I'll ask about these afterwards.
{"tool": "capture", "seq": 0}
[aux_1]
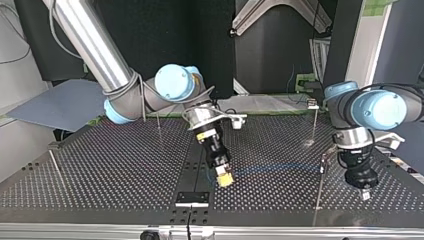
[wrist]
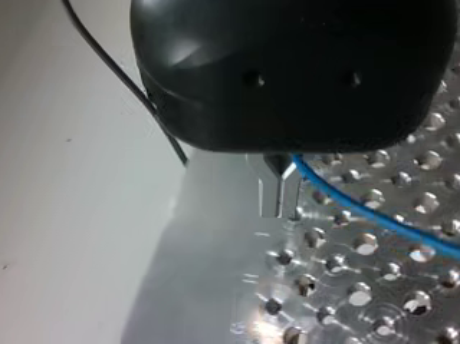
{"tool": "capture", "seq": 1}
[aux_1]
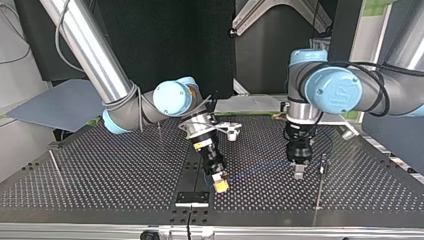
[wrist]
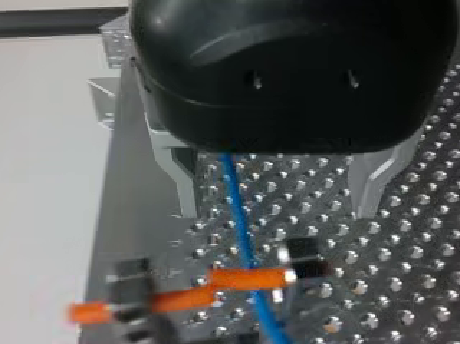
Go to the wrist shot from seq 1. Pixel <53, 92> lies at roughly 17.8 inches from the camera.
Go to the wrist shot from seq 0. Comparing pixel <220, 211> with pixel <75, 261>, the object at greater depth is pixel <75, 261>.
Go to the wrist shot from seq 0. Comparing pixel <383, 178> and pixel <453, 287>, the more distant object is pixel <383, 178>.
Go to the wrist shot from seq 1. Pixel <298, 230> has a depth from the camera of 10.7 inches.
